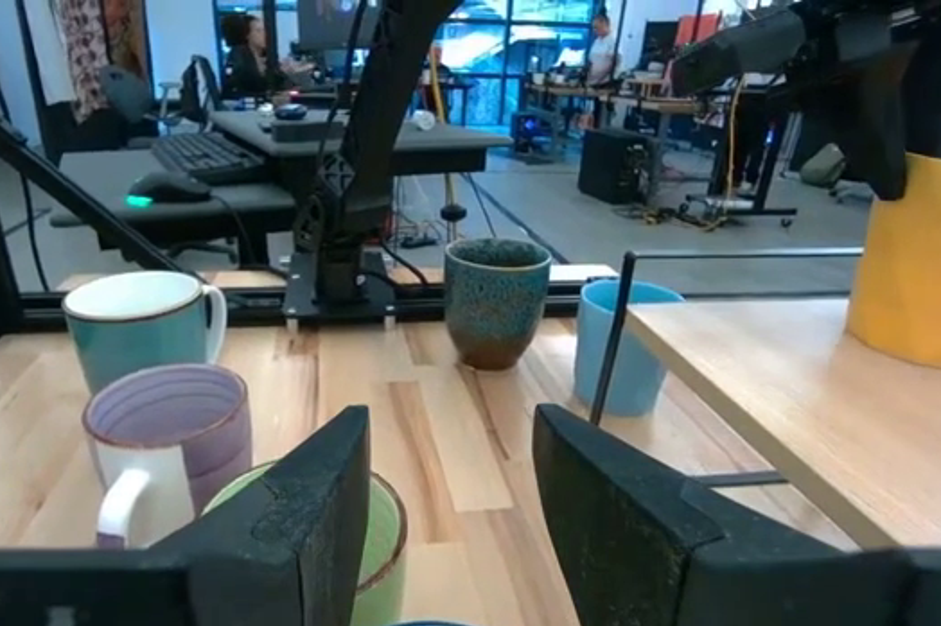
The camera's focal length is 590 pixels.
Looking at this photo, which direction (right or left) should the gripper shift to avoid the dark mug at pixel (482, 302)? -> left
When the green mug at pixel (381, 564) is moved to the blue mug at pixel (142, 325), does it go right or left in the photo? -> left
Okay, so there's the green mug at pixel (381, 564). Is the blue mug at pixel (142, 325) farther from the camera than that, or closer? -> farther
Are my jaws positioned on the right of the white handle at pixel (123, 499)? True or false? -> true
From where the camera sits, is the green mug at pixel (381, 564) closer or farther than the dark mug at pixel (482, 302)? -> closer
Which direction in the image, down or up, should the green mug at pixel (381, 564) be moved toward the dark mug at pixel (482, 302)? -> up
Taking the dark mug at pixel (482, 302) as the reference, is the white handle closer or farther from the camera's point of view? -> closer
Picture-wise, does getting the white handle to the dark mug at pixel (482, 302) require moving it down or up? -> up
